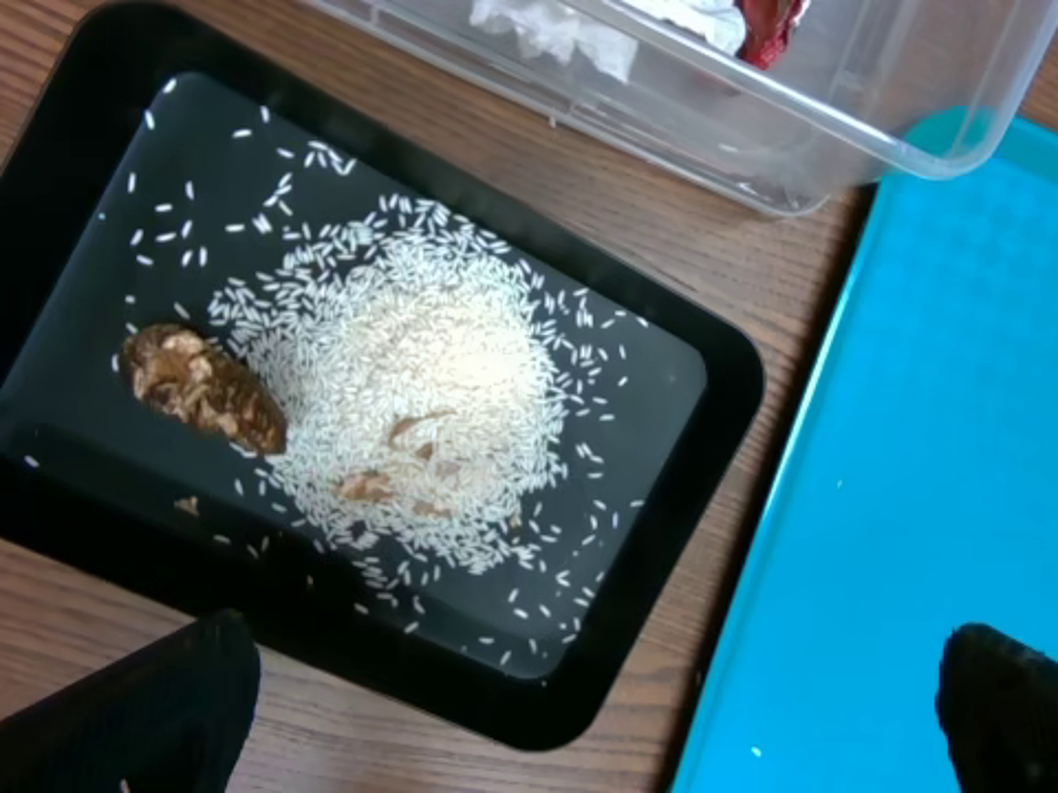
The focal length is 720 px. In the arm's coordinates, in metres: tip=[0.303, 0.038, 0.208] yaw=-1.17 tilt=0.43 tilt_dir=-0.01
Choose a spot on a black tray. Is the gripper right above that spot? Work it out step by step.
Black tray: at (5, 373)
Where the gripper would land: (509, 446)
Offset right in the picture ~ -0.189 m
Offset up in the picture ~ 0.029 m
Picture right, in the arm's axes = (cos(yaw), sin(yaw)) = (cos(-1.17), sin(-1.17)) = (0.390, -0.921)
Picture up, in the arm's axes = (-sin(yaw), cos(yaw)) = (0.921, 0.390)
Move = offset right * picture right + offset up * picture up = -0.189 * (0.390, -0.921) + 0.029 * (0.921, 0.390) = (-0.047, 0.185) m
Target = tip + move = (0.303, 0.038) + (-0.047, 0.185) = (0.256, 0.223) m
Length of the move = sqrt((-0.047)**2 + 0.185**2) = 0.191 m
Lined up (within 0.02 m)? 0.191 >= 0.02, so no
